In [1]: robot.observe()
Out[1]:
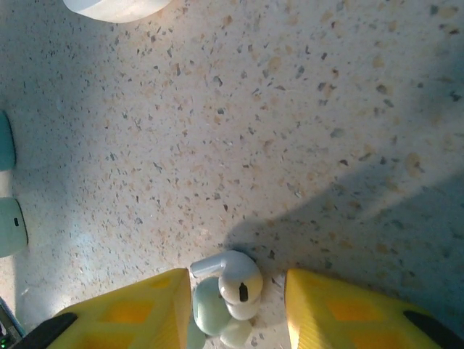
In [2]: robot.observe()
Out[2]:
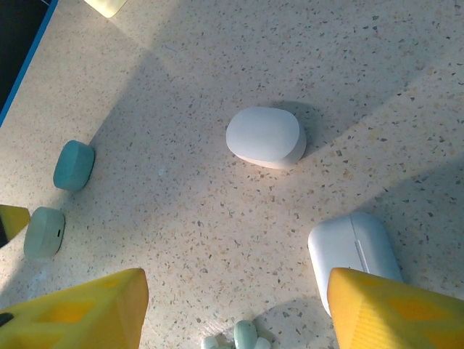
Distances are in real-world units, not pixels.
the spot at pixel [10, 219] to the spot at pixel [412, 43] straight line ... 0.36 m
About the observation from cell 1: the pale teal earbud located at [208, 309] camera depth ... 0.10 m
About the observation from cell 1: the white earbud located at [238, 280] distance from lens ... 0.09 m
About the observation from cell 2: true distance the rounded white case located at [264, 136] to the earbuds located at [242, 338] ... 0.13 m
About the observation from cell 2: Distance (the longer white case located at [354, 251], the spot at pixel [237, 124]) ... 0.12 m
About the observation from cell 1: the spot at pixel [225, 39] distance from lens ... 0.10 m
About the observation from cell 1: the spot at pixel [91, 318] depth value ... 0.06 m
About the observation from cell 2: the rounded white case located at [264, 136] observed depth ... 0.20 m
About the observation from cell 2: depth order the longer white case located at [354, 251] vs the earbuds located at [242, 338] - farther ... the earbuds
